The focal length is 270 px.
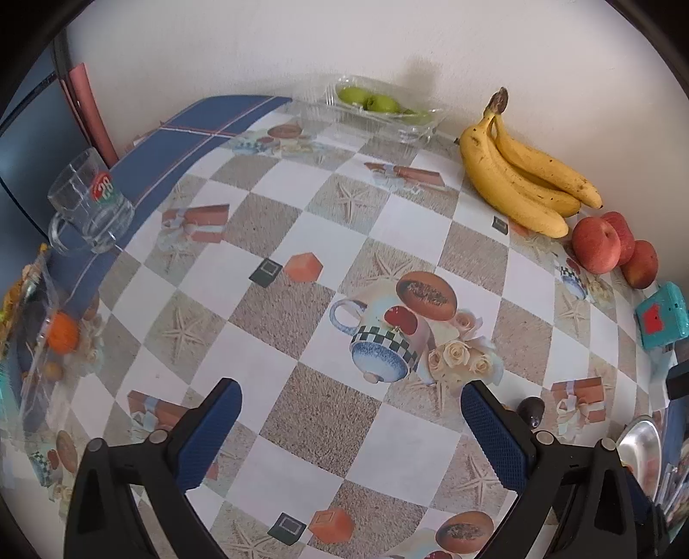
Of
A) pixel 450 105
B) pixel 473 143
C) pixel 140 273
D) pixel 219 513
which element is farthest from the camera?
pixel 450 105

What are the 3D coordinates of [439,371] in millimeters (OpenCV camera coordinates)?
(68, 51, 185)

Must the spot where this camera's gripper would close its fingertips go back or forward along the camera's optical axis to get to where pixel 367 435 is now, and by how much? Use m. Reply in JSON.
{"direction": "forward", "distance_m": 0.034}

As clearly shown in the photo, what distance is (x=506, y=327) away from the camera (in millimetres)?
199

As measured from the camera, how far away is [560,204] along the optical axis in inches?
9.23

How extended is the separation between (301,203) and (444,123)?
0.271m

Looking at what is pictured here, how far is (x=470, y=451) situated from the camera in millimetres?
160

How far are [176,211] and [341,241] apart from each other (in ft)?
0.636

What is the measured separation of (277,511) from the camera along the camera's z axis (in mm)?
136

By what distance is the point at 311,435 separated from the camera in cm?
16.3

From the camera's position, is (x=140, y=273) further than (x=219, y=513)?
Yes

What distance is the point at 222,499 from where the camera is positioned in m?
0.136

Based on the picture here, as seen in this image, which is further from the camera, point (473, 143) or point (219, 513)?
point (473, 143)

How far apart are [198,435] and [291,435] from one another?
0.349 feet

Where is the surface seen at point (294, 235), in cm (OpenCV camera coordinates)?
(-4.9, -6.0, 22.8)

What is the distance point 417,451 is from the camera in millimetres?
161

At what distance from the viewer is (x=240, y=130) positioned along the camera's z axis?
31.3 centimetres

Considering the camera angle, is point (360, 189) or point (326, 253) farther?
point (360, 189)

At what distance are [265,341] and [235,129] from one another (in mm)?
342

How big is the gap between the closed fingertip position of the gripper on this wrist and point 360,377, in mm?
56

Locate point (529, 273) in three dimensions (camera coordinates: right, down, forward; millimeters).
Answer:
(181, -30, 221)

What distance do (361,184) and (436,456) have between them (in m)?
0.258

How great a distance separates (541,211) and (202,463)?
1.129ft

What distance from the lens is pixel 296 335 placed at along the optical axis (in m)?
0.193

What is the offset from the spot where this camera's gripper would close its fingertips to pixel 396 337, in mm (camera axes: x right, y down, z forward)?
(36, -9, 64)

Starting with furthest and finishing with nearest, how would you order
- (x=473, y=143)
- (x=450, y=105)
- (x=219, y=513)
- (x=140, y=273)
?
(x=450, y=105) > (x=473, y=143) > (x=140, y=273) > (x=219, y=513)

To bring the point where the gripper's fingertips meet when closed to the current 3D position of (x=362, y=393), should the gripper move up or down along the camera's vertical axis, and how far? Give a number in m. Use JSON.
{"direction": "down", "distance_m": 0.029}
